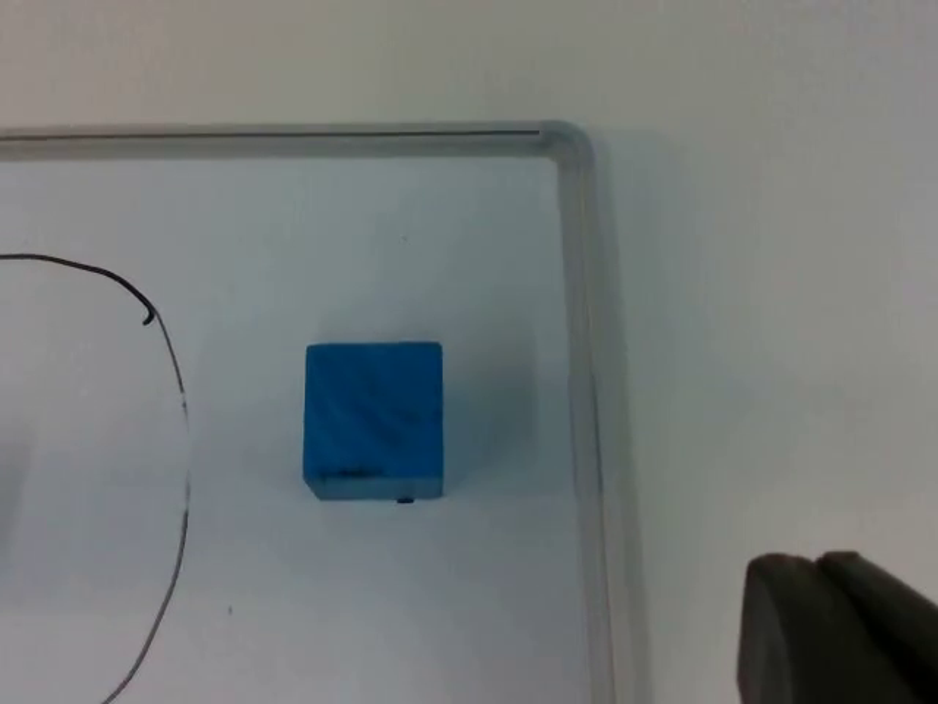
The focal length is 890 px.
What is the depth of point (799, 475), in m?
0.367
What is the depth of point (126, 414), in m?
0.368
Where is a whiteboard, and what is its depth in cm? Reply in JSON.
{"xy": [447, 600], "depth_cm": 34.7}
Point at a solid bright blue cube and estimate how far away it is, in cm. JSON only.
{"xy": [373, 424], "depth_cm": 31.5}
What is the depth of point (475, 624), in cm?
34.5
